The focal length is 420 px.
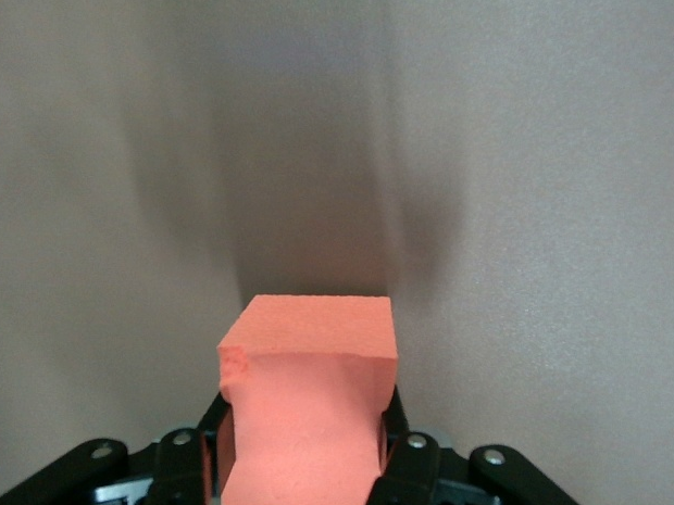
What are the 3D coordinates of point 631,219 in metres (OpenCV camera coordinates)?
(0.112, -0.012, 0.160)

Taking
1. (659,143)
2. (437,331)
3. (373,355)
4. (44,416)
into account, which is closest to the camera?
(373,355)

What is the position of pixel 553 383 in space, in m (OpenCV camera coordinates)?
(0.095, 0.058, 0.182)

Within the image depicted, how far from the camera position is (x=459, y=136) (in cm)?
16.5

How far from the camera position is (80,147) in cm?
20.2

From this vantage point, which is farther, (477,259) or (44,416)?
(44,416)

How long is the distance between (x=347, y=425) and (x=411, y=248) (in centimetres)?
7.9

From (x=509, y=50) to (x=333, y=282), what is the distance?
0.380ft

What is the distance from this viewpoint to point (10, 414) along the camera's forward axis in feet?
0.857

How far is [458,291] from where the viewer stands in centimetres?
18.1

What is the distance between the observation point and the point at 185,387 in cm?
22.6

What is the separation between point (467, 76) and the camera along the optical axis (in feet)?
0.523

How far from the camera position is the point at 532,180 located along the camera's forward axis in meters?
0.164

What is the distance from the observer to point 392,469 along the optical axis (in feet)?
0.321

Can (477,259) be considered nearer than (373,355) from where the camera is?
No

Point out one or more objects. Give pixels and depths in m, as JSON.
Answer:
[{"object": "orange-red block", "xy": [307, 400], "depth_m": 0.135}]

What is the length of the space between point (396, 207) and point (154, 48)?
0.410 ft

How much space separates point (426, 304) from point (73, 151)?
0.601ft
